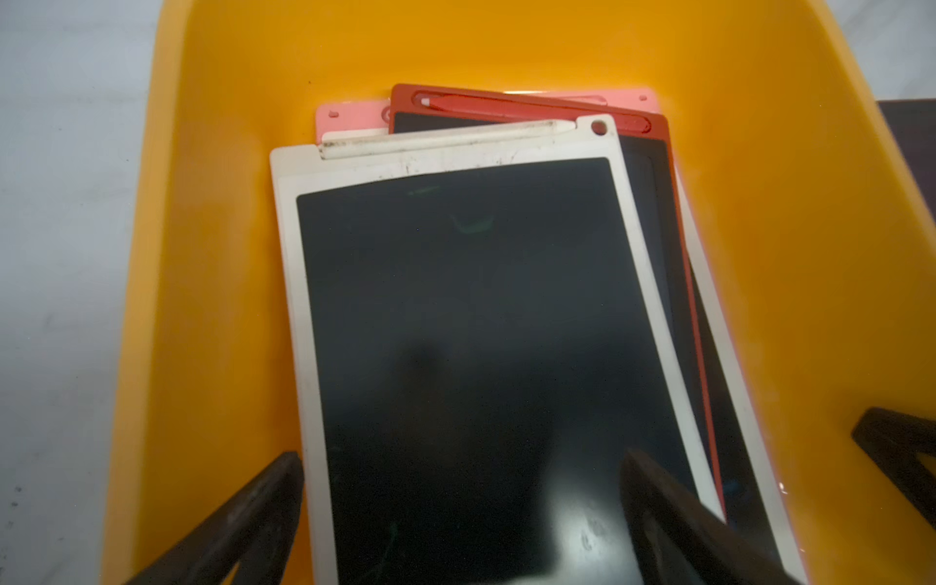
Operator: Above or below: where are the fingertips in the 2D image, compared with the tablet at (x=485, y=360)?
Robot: Below.
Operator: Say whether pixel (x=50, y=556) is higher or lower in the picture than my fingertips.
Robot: Lower.
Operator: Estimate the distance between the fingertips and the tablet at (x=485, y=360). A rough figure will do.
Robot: 0.04 m.
